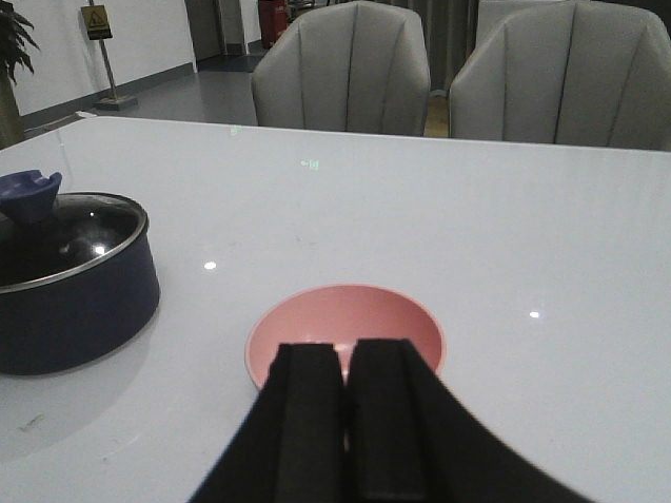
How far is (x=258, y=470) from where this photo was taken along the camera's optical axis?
73 mm

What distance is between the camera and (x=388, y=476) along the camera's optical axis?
74 millimetres

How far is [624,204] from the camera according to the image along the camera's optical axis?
2.087ft

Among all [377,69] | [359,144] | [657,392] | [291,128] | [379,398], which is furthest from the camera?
[291,128]

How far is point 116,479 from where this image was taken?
0.334 meters

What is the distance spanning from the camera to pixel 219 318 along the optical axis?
473 millimetres

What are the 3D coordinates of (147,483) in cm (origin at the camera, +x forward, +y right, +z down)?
(33.0, -11.7, 14.5)

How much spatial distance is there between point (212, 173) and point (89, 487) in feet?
1.758

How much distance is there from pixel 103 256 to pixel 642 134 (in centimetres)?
106.6

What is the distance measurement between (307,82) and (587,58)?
67.1 centimetres

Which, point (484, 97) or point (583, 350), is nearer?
point (583, 350)

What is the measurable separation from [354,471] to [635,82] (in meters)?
1.219

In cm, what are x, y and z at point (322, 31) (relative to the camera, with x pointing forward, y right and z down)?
(135.1, -3.3, -57.6)

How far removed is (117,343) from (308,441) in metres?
0.403

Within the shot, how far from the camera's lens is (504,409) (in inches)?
14.57

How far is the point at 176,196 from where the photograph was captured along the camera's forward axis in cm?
72.3

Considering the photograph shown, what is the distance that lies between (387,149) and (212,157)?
0.949ft

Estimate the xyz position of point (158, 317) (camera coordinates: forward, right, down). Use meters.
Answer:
(0.477, -0.162, 0.061)

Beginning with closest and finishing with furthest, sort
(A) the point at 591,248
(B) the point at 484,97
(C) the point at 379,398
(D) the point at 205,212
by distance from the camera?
1. (C) the point at 379,398
2. (A) the point at 591,248
3. (D) the point at 205,212
4. (B) the point at 484,97

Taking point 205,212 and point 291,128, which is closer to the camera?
point 205,212

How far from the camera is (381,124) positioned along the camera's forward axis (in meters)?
1.339

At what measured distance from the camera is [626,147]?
43.13 inches

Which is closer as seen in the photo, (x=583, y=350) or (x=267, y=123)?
(x=583, y=350)
